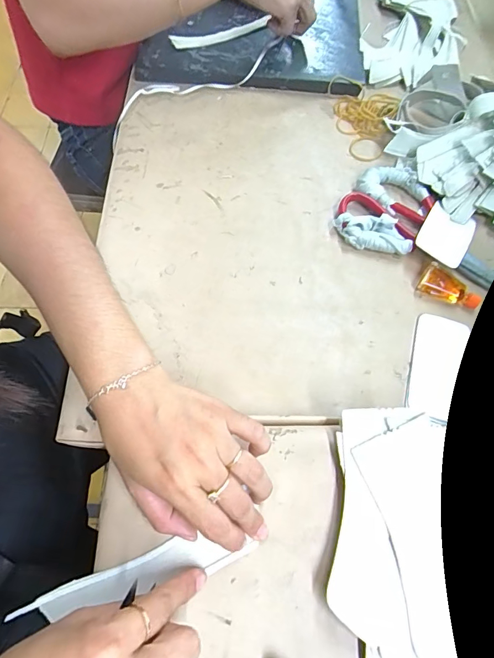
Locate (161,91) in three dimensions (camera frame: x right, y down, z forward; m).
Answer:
(-0.114, -0.315, 0.522)

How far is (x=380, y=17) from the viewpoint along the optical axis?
0.636m

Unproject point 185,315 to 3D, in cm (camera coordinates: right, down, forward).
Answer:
(-6.2, -1.4, 39.8)

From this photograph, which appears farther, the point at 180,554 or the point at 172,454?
the point at 180,554

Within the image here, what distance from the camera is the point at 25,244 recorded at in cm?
27.5

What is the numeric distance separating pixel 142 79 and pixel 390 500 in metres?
0.576

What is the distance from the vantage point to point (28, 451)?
0.329 m

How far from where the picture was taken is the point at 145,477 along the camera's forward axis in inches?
9.76

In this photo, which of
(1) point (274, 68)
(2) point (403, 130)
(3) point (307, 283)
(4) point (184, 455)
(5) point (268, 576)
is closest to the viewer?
(4) point (184, 455)

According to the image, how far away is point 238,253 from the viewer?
1.399ft

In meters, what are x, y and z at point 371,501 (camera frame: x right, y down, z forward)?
(0.092, 0.127, 0.289)

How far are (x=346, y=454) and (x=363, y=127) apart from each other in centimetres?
42.5

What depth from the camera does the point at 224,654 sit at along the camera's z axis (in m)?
0.258

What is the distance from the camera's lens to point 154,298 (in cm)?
40.2

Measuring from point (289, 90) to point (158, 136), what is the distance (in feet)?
0.640

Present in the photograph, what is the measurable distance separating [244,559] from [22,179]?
31.5cm

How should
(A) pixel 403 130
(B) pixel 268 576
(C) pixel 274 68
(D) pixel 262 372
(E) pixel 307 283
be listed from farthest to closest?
(C) pixel 274 68, (A) pixel 403 130, (E) pixel 307 283, (D) pixel 262 372, (B) pixel 268 576

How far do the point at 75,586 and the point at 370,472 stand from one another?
221mm

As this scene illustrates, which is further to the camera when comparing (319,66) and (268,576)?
(319,66)

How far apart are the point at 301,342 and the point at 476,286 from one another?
0.204m

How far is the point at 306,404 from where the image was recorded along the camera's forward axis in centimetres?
36.2

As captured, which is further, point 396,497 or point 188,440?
point 396,497

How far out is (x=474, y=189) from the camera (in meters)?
0.447
